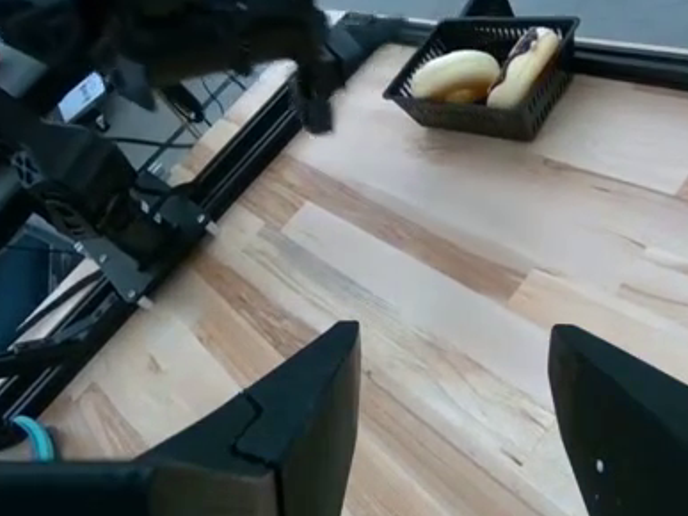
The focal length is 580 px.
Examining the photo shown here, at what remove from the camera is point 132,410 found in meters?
0.568

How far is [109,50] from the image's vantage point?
0.383 meters

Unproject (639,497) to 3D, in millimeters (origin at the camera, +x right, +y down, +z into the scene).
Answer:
(38, 31, 71)

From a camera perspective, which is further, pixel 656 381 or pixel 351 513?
pixel 351 513

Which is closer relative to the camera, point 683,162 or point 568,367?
point 568,367

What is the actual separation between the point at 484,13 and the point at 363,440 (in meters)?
0.444

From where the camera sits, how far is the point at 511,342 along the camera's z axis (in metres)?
0.394

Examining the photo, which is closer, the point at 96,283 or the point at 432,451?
the point at 432,451

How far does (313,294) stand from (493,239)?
17.0cm

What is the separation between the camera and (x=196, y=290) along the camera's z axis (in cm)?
62.5

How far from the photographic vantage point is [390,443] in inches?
15.79

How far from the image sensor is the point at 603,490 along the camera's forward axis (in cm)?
8.1

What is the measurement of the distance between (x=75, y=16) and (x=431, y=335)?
311mm

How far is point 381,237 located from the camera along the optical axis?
1.715 feet

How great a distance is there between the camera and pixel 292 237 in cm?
59.1

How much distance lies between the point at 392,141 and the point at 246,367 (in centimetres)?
26.5

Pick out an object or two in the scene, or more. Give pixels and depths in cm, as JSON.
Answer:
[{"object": "longer pastry", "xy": [523, 64], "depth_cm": 45.7}, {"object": "small black basket", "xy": [484, 73], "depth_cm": 48.4}]

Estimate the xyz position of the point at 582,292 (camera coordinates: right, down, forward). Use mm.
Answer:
(164, 24, 385)
